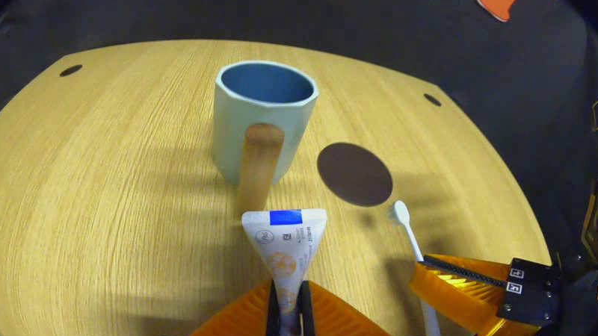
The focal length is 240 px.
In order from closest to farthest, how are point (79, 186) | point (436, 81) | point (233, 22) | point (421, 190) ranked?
1. point (79, 186)
2. point (421, 190)
3. point (233, 22)
4. point (436, 81)

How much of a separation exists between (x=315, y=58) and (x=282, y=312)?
0.515 metres

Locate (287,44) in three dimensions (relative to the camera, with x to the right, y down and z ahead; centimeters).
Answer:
(-2.3, -33.8, 50.4)

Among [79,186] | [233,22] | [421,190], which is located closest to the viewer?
[79,186]

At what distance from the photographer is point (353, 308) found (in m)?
0.095

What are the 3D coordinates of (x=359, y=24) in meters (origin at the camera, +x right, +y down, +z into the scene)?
(0.146, -0.386, 0.455)

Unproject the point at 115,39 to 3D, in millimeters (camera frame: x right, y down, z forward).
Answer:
(-452, -388, 383)

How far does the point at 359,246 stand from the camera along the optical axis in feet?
0.656

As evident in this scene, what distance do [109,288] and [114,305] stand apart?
0.051 feet

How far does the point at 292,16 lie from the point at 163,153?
45.1 cm

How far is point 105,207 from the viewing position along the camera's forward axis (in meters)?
0.155

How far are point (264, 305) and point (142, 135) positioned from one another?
0.743 feet

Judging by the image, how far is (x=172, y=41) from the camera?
16.67 inches

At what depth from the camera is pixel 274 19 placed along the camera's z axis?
43.8 cm

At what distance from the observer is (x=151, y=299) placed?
0.123m

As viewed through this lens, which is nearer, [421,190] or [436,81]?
[421,190]

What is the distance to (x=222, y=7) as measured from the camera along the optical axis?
1.292ft

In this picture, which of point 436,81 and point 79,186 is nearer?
point 79,186

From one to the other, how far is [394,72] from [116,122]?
0.634 meters

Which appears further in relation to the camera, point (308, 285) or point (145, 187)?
point (145, 187)

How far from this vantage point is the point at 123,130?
0.707ft

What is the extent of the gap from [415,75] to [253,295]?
72.5 centimetres

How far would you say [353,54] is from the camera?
0.534 metres
